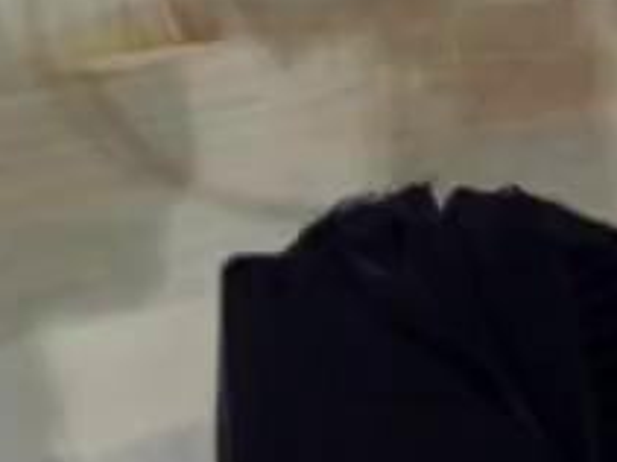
depth to the spot at [516, 30]: 44 cm
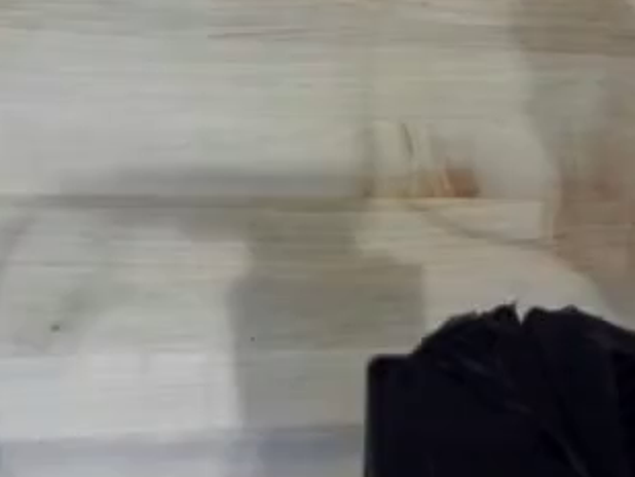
depth to the spot at [229, 124]: 44 cm
